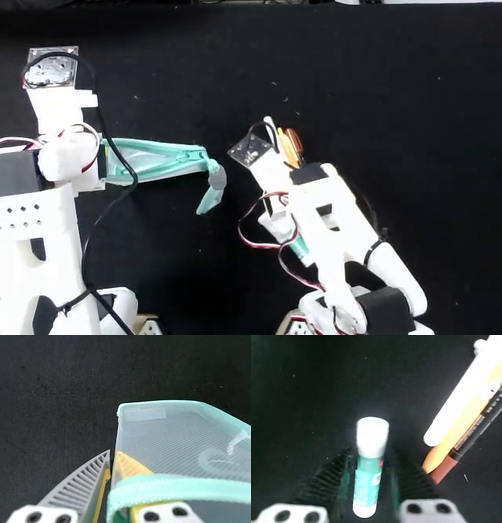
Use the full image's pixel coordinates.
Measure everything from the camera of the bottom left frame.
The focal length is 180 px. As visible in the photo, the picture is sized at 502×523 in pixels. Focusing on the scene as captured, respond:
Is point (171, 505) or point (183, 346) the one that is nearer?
point (171, 505)

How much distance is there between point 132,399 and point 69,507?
7.45 inches

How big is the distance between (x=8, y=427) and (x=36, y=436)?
0.041 metres

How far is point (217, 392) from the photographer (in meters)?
0.248

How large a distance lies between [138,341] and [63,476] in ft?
0.718

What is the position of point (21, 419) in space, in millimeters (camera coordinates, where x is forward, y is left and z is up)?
(253, 141, 10)

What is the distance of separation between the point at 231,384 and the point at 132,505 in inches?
9.53

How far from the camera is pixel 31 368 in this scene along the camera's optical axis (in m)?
0.246

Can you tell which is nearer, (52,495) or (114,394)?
(52,495)

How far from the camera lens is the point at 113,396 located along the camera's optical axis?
0.816 ft

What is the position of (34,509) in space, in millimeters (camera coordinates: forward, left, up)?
(74, 36, -34)

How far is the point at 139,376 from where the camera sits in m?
0.245

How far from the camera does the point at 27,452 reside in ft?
0.851

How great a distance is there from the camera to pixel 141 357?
0.243 meters

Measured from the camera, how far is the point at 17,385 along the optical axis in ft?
0.816

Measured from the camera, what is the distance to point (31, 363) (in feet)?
0.804

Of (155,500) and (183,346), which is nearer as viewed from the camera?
(155,500)

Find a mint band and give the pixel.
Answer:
[176, 485]
